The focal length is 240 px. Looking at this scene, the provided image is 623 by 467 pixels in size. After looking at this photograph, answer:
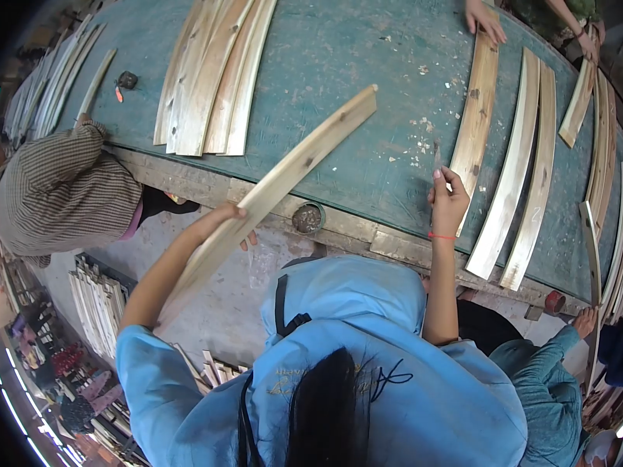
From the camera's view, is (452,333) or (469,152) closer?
(452,333)

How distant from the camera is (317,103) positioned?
0.480m

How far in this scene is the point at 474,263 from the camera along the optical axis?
0.424m

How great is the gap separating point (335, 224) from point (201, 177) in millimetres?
358

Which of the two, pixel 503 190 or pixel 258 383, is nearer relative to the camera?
pixel 258 383

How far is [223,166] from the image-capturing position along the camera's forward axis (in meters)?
0.498

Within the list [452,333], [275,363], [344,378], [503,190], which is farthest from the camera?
[503,190]

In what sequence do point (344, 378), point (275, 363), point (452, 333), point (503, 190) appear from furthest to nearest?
point (503, 190)
point (452, 333)
point (275, 363)
point (344, 378)

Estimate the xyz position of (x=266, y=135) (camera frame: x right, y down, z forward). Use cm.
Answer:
(-10.6, -22.0, 50.4)

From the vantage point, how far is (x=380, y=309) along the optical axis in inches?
14.48

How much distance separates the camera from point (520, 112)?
1.220 ft

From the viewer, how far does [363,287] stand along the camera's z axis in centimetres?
39.5

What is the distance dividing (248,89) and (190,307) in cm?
164.3

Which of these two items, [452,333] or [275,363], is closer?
[275,363]

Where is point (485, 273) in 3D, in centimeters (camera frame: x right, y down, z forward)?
(37.9, 8.8, 42.1)

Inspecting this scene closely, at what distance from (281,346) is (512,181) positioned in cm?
57.2

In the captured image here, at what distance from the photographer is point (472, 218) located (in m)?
0.458

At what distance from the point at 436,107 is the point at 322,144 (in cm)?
29.0

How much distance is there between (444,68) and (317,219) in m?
0.491

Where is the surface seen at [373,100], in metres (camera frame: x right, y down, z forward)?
(0.121, -0.273, 0.424)

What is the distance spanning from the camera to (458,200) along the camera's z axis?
1.069 feet

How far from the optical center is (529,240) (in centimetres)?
40.4

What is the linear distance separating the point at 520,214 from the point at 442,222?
34.0cm
